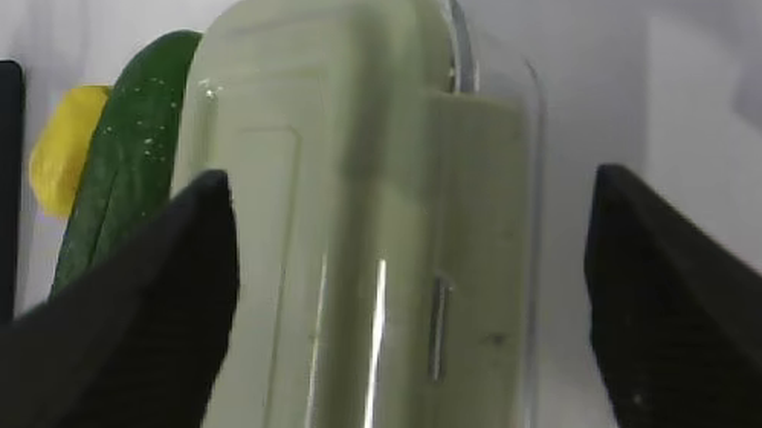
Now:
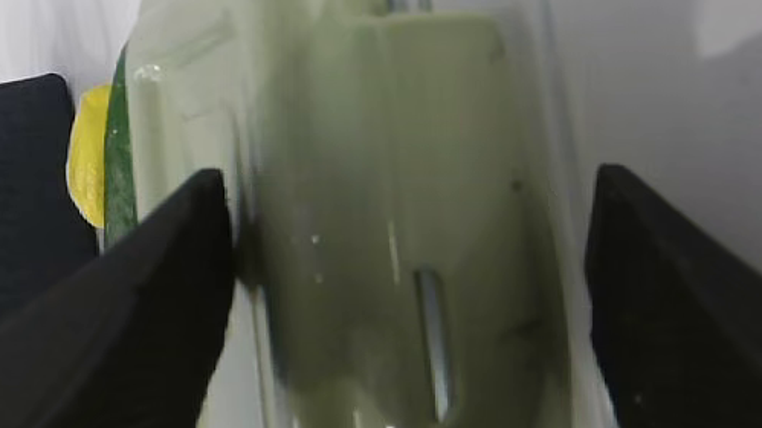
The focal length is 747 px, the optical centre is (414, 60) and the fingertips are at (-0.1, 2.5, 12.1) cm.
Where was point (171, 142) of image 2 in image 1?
[219, 149]
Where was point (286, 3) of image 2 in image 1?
[375, 66]
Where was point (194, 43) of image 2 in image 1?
[271, 73]
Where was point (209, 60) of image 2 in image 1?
[283, 90]
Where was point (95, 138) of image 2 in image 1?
[77, 131]
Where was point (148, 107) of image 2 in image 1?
[205, 116]
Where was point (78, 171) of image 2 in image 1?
[47, 159]
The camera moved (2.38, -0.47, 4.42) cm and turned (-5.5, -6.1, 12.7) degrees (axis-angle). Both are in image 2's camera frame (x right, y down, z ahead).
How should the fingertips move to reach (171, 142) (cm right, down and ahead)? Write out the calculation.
Match in image 1: (219, 149)
Lens distortion: small
Without the rotation = (219, 149) rotated by (5.5, 6.1, -12.7) degrees = (318, 107)
Shift in x = 318 - 171 = 147 px
Pixels from centre = 318 - 414 = -96 px
Depth = (focal length * move right - pixels from centre * move ahead) / shift = (747 * 2.38 - (-96) * 4.42) / 147 = (1777.86 - (-424.32)) / 147 = 2202.18 / 147 = 15.0 cm
Right of the camera = (x - centre x) * depth / focal length = (171 - 414) * 15.0 / 747 = -4.9 cm
Down from the camera = (y - centre y) * depth / focal length = (142 - 60) * 15.0 / 747 = 1.6 cm
From the fingertips = (right, down, depth) - fingertips = (-4.9, 1.6, 15.0) - (-0.1, 2.5, 12.1) = (-4.8, -0.9, 2.9) cm
Between the fingers? no
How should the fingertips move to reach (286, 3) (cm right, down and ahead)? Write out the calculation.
Match in image 1: (375, 66)
Lens distortion: small
Without the rotation = (375, 66) rotated by (5.5, 6.1, -12.7) degrees = (448, -6)
Shift in x = 448 - 286 = 162 px
Pixels from centre = 448 - 414 = 34 px
Depth = (focal length * move right - pixels from centre * move ahead) / shift = (747 * 2.38 - 34 * 4.42) / 162 = (1777.86 - 150.28) / 162 = 1627.58 / 162 = 10.0 cm
Right of the camera = (x - centre x) * depth / focal length = (286 - 414) * 10.0 / 747 = -1.7 cm
Down from the camera = (y - centre y) * depth / focal length = (3 - 60) * 10.0 / 747 = -0.8 cm
From the fingertips = (right, down, depth) - fingertips = (-1.7, -0.8, 10.0) - (-0.1, 2.5, 12.1) = (-1.6, -3.3, -2.1) cm
Between the fingers? no
